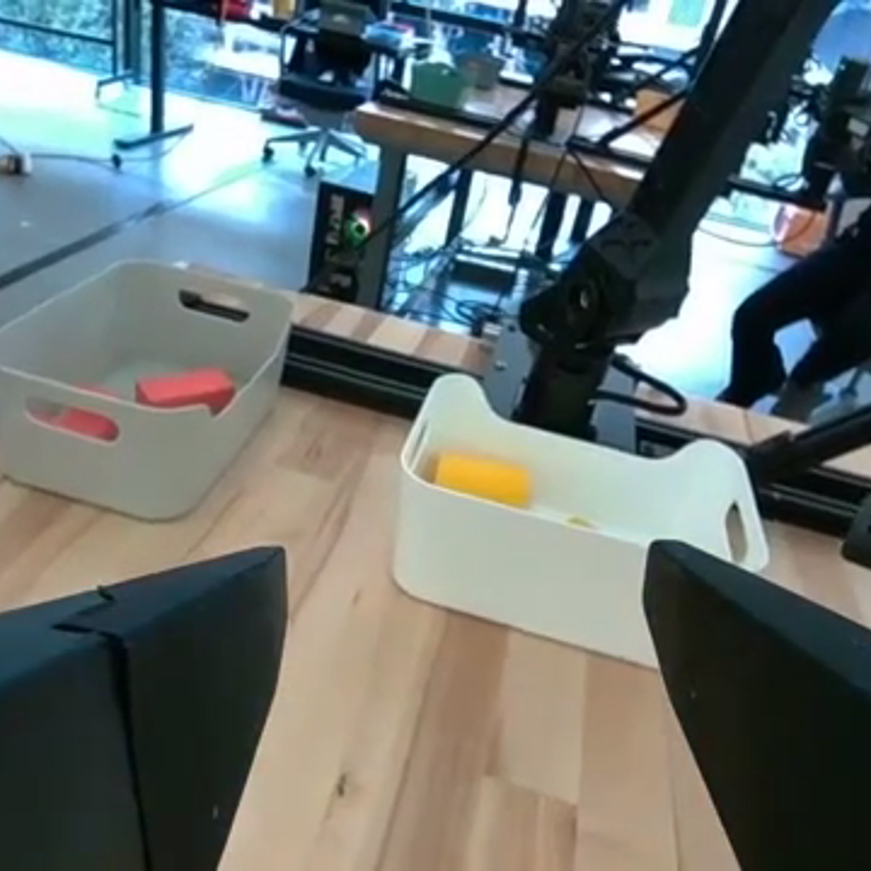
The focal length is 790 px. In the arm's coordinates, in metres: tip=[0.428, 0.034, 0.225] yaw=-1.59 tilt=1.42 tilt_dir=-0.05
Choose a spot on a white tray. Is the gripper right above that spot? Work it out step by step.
White tray: pixel (497, 560)
Going straight down, the gripper lands: below the image
Offset right in the image ≈ 0.077 m
Offset up in the image ≈ 0.252 m
Image right, in the arm's axes = (cos(yaw), sin(yaw)) = (cos(-1.59), sin(-1.59)) = (-0.019, -1.000)
Image up, in the arm's axes = (-sin(yaw), cos(yaw)) = (1.000, -0.019)
Move = offset right × image right + offset up × image up = 0.077 × (-0.019, -1.000) + 0.252 × (1.000, -0.019) = (0.251, -0.082) m
New position = tip + move = (0.428, 0.034) + (0.251, -0.082) = (0.679, -0.048) m
Distance to move = √(0.251² + (-0.082)²) = 0.264 m
Lined up (within 0.02 m)? 0.264 ≥ 0.02, so no
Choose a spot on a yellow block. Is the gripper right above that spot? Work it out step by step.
Yellow block: pixel (470, 468)
Going straight down, the gripper lands: below the image
Offset right in the image ≈ 0.075 m
Offset up in the image ≈ 0.365 m
Image right, in the arm's axes = (cos(yaw), sin(yaw)) = (cos(-1.59), sin(-1.59)) = (-0.019, -1.000)
Image up, in the arm's axes = (-sin(yaw), cos(yaw)) = (1.000, -0.019)
Move = offset right × image right + offset up × image up = 0.075 × (-0.019, -1.000) + 0.365 × (1.000, -0.019) = (0.364, -0.082) m
New position = tip + move = (0.428, 0.034) + (0.364, -0.082) = (0.792, -0.048) m
Distance to move = √(0.364² + (-0.082)²) = 0.373 m
Lined up (within 0.02 m)? 0.373 ≥ 0.02, so no
